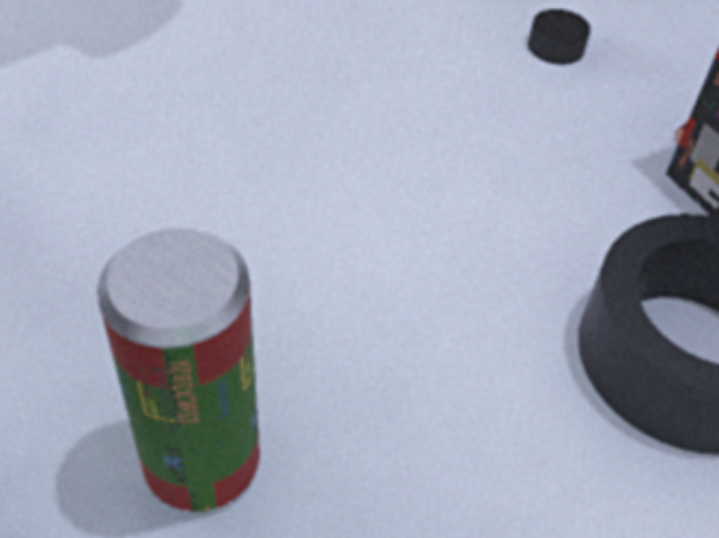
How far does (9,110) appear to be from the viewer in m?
0.566

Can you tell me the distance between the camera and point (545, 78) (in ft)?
2.015

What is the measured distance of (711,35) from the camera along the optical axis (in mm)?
656

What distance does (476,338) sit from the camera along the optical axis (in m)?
0.473

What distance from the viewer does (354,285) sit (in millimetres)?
492

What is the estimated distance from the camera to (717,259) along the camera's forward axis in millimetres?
469

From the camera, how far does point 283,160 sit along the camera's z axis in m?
0.550

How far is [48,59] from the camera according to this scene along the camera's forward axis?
601 millimetres

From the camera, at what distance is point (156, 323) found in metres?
0.305
